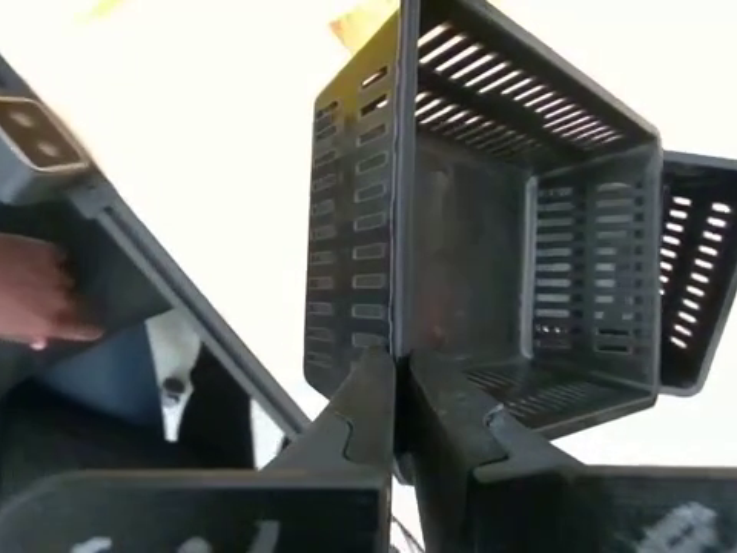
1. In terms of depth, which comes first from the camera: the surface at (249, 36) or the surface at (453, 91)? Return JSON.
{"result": "surface at (453, 91)"}
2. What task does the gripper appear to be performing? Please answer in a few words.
Handling a dark slotted basket.
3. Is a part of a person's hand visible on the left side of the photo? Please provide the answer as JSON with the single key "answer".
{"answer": "yes"}
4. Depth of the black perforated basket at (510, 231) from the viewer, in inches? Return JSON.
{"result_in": 9.5}
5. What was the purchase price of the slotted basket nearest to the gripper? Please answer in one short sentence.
The price cannot be determined from the photo.
